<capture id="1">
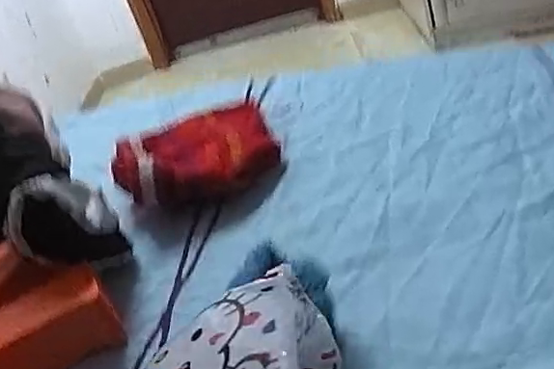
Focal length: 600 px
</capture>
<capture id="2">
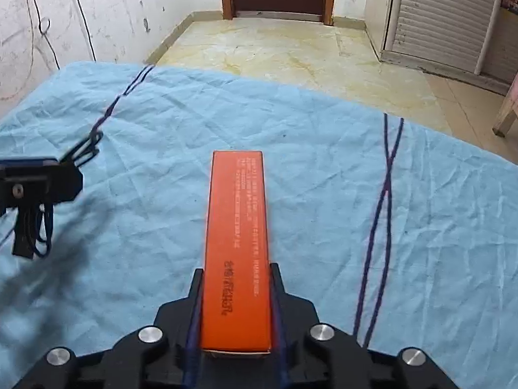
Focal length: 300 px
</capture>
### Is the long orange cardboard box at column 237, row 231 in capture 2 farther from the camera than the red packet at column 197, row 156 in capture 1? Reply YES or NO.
NO

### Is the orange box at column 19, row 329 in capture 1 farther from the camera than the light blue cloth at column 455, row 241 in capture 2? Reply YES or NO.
YES

